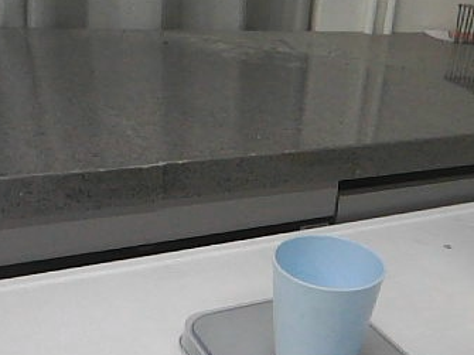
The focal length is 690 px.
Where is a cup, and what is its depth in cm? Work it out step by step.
Location: (350, 276)
Endpoints: (273, 308), (372, 308)
Span in pixels = 372 - 273 = 99 px
True span: about 6.5 cm
Depth = focal length * true span / span in pixels = 690 * 6.5 / 99 = 45.3 cm
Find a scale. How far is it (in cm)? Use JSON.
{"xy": [227, 342], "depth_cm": 50.3}
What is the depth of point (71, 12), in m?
1.166
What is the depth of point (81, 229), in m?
0.633
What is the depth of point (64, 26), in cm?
115.9
